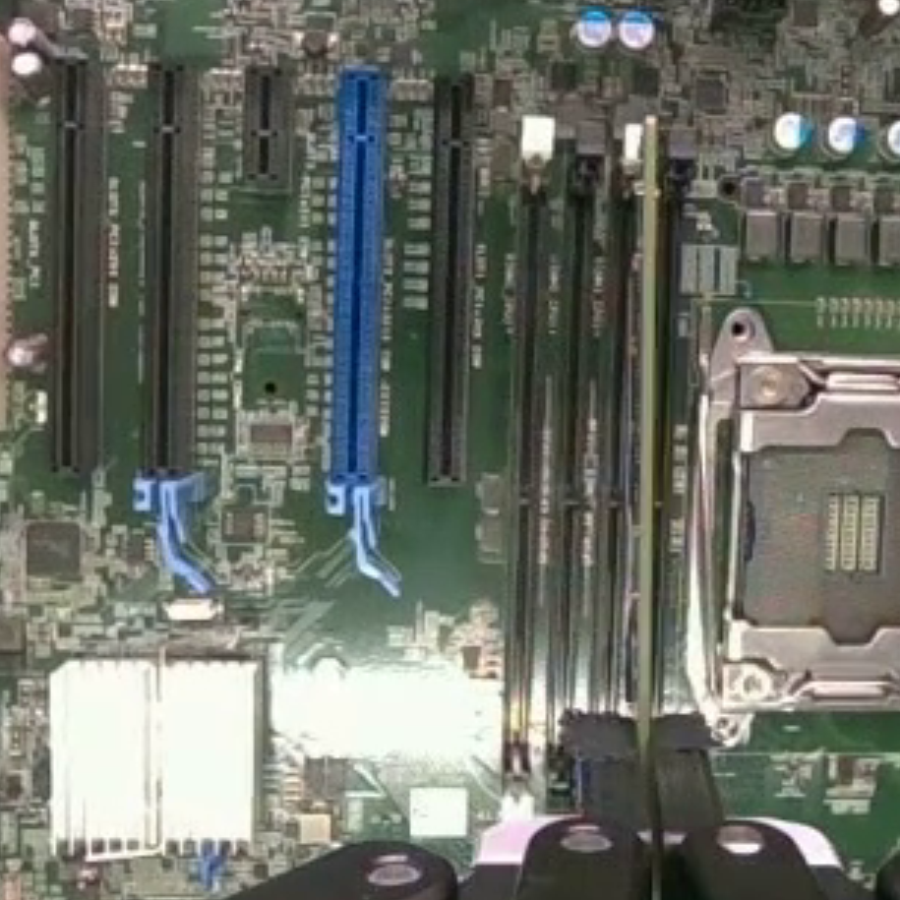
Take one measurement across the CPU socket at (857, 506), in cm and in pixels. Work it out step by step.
True span ≈ 8.3 cm
Edges: (852, 707), (861, 358)
Span in the image = √((861 − 852)² + (707 − 358)²) = 349 px
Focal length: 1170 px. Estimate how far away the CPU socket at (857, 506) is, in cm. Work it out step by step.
Depth = focal length × true span / span in the image = 1170 × 8.3 / 349 = 27.8 cm
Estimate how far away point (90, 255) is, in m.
0.26
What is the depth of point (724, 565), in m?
0.27
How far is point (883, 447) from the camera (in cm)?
27.4
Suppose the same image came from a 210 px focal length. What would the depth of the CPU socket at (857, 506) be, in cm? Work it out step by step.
Depth = focal length × true span / span in the image = 210 × 8.3 / 349 = 5.0 cm
